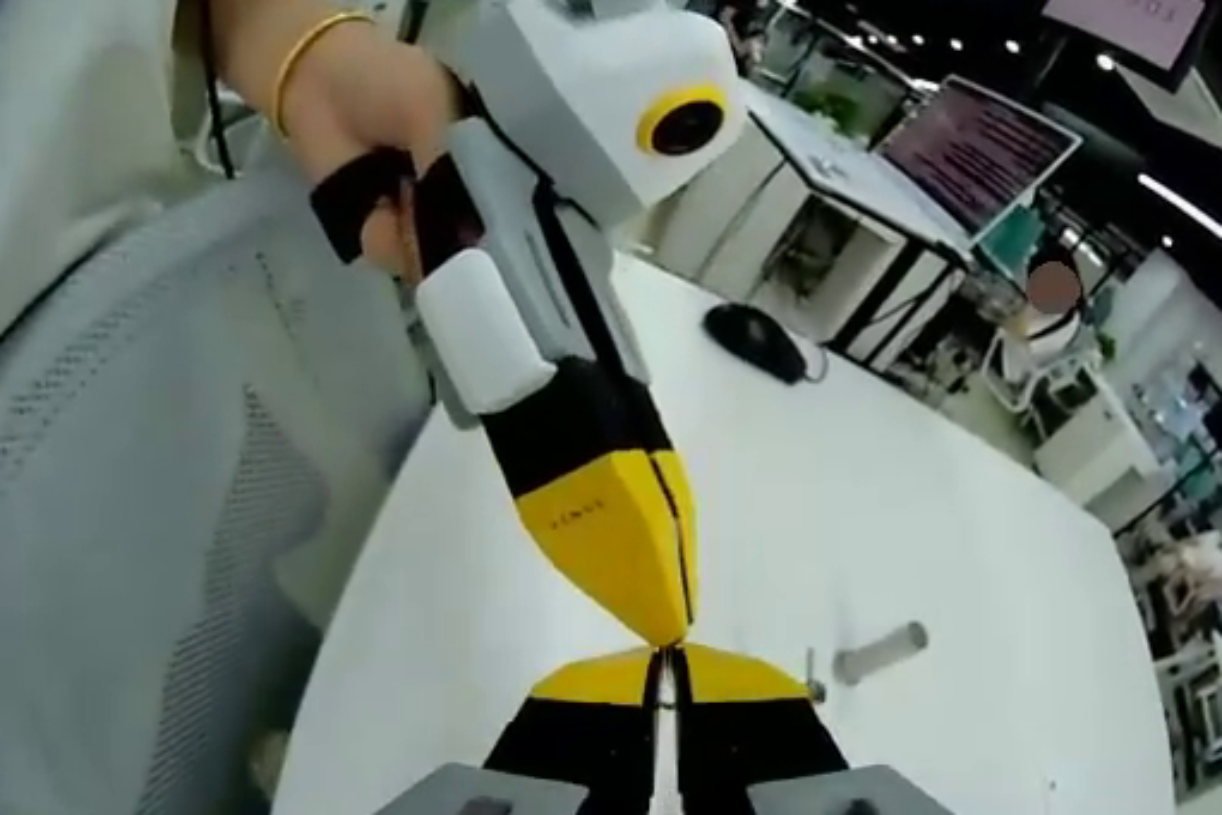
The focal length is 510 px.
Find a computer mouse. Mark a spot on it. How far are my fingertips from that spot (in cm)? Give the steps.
Where the fingertips would meet: at (670, 657), depth ≈ 12.5 cm
Computer mouse: at (734, 324), depth ≈ 45.8 cm
Ahead = object depth - fingertip depth = 45.8 - 12.5 = 33.3 cm
Right of the fingertips ≈ 6.9 cm
Down from the fingertips ≈ -15.4 cm
Total distance = √(ahead² + right² + down²) = √(33.3² + 6.9² + (-15.4)²) = 37.3 cm
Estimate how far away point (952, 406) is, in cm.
255.9
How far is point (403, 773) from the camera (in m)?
0.159
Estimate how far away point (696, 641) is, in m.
0.265
